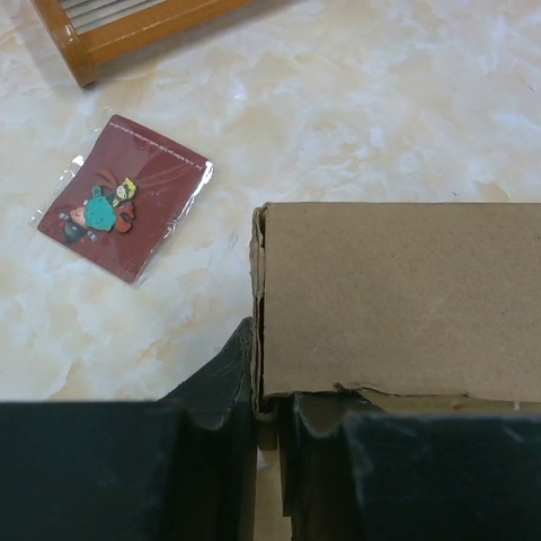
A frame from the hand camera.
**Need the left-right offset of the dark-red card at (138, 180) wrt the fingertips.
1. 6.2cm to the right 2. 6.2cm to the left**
2

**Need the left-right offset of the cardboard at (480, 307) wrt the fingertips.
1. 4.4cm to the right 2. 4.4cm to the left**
1

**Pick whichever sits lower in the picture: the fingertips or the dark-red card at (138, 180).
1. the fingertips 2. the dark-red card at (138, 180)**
1

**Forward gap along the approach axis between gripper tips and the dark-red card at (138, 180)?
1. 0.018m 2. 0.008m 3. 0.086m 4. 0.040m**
3

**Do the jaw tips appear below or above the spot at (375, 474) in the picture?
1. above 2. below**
1

